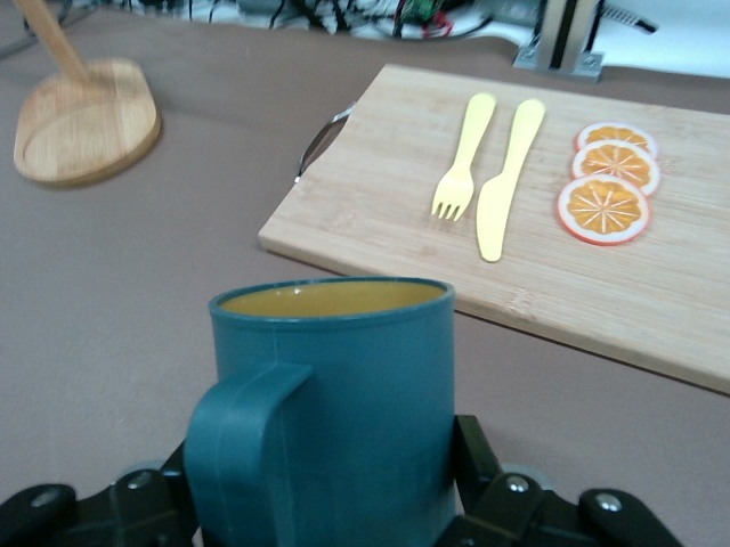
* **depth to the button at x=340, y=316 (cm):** Not visible
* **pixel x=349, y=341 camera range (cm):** 11
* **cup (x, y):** x=343, y=398
